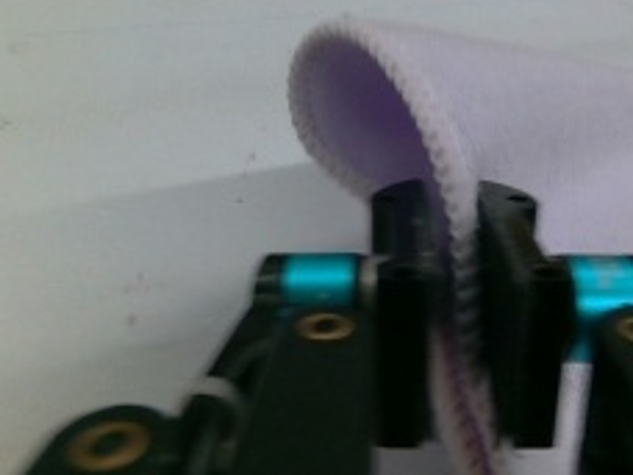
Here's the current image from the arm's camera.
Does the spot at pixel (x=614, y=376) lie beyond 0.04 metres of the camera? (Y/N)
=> Y
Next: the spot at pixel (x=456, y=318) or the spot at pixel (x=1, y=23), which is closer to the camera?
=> The closer one is the spot at pixel (x=456, y=318).
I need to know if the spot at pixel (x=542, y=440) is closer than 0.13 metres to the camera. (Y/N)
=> Y
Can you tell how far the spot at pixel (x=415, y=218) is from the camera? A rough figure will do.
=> Its depth is about 0.09 metres.
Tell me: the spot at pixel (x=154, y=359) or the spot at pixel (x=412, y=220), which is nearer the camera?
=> Looks like the spot at pixel (x=412, y=220).
